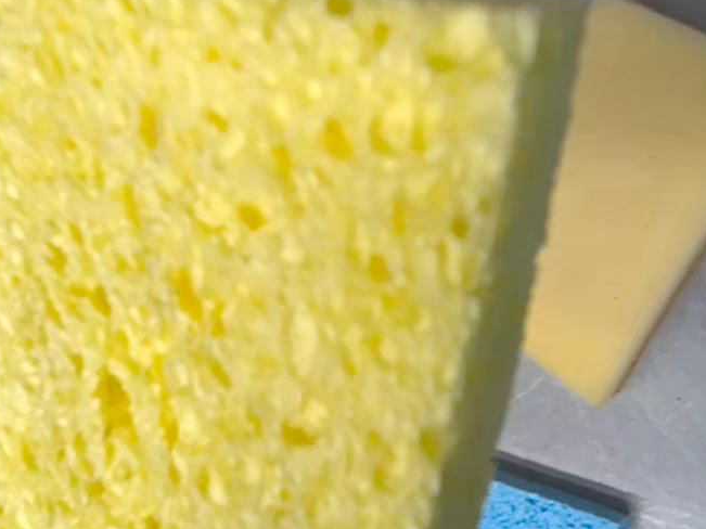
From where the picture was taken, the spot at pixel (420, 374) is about 67mm away.
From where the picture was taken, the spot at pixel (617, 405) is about 268mm away.
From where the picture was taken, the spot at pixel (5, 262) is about 95mm away.
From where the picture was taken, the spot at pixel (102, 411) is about 91mm away.
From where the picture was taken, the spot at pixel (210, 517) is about 85mm away.
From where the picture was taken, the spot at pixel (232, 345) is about 78mm away.
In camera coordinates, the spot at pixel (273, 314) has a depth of 74mm.
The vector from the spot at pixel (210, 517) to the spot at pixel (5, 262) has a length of 41mm.
